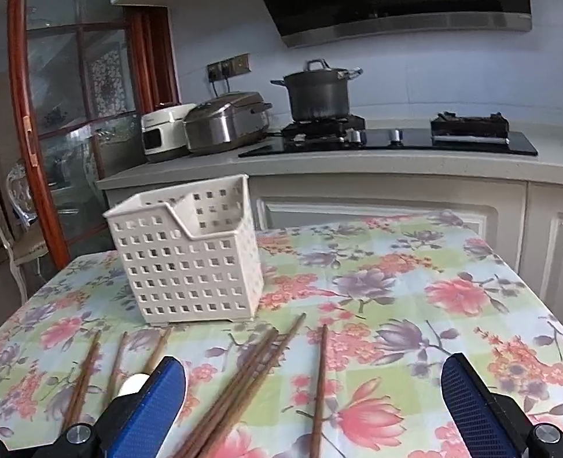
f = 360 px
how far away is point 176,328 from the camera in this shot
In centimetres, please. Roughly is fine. 40 centimetres, roughly.
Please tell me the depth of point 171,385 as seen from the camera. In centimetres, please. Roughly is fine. 10 centimetres, roughly.
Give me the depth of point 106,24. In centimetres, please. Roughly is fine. Looks like 147 centimetres.
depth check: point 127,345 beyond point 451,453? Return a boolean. true
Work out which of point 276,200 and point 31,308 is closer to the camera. That's point 31,308.
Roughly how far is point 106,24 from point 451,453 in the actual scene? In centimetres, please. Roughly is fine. Around 205 centimetres, point to point.
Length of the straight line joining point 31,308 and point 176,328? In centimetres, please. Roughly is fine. About 35 centimetres, straight-line.
